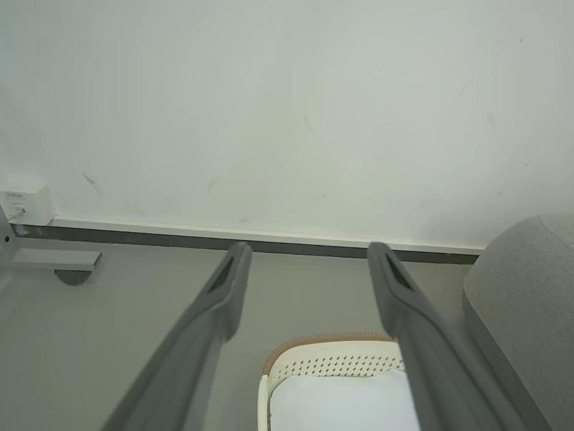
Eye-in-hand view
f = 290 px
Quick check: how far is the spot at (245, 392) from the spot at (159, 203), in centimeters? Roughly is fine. 48
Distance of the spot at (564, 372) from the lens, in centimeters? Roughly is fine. 40
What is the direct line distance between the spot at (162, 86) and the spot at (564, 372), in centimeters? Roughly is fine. 86
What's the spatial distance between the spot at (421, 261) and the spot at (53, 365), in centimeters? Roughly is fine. 93
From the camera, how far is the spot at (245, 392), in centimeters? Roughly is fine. 51
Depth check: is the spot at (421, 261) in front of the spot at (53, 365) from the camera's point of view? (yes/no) no
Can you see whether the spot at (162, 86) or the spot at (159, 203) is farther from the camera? spot at (159, 203)
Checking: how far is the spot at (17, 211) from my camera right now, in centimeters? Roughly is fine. 67
